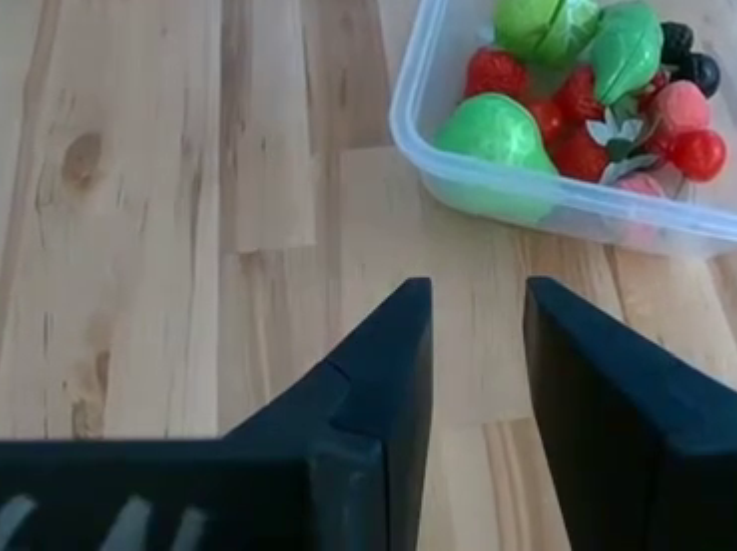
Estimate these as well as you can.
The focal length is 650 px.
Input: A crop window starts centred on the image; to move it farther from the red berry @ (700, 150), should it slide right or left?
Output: left
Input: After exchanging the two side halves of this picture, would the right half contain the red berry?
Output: no
